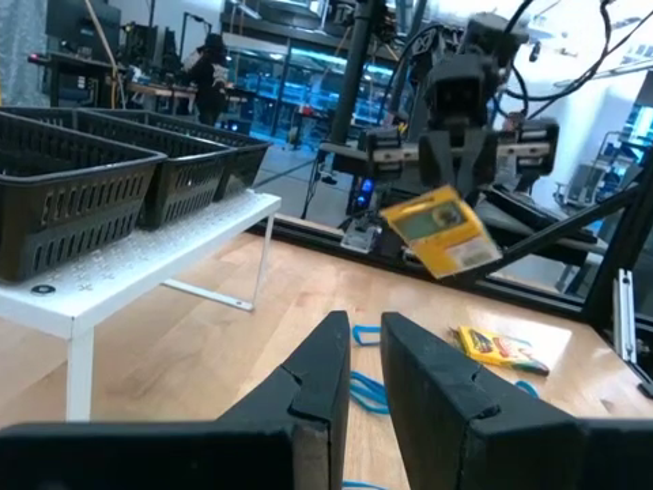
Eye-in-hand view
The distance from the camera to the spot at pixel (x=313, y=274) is 66.6 centimeters.
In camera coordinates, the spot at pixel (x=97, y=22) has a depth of 350.0 centimeters.
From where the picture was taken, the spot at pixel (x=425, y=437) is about 7.5 centimeters away.
